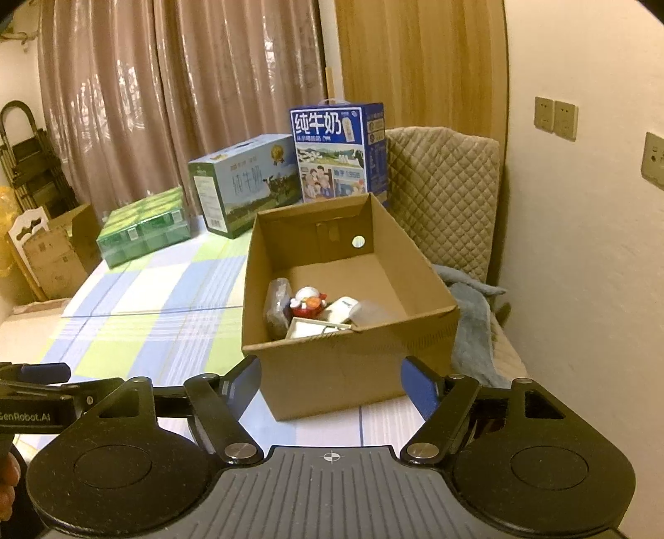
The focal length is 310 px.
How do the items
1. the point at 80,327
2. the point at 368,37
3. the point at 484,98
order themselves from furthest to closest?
1. the point at 484,98
2. the point at 368,37
3. the point at 80,327

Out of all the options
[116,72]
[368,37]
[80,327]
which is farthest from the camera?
[116,72]

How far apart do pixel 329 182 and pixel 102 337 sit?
2.119 feet

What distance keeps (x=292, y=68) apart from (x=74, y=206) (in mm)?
1744

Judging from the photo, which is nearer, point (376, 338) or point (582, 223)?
point (376, 338)

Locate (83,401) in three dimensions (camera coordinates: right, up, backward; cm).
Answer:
(-14.8, -6.9, -13.3)

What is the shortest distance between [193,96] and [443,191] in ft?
4.513

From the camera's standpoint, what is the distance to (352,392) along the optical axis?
13.04 inches

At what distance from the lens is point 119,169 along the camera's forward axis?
4.957 ft

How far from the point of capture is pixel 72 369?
1.400ft

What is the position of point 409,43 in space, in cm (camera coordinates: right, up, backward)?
(21.2, 65.2, -62.3)

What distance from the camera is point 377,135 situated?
0.667 metres

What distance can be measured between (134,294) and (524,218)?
1.072m

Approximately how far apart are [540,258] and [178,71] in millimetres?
1839

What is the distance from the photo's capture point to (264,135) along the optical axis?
82.9cm

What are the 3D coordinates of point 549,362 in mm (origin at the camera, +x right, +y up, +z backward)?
(638, -220, -725)

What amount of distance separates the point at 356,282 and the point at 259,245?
0.184 metres

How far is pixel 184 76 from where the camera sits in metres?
1.253

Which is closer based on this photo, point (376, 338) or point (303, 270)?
point (376, 338)

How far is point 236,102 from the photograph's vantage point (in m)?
1.385

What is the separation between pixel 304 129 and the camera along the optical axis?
2.341 feet

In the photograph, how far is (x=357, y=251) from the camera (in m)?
0.616

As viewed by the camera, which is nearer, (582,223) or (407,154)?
(582,223)
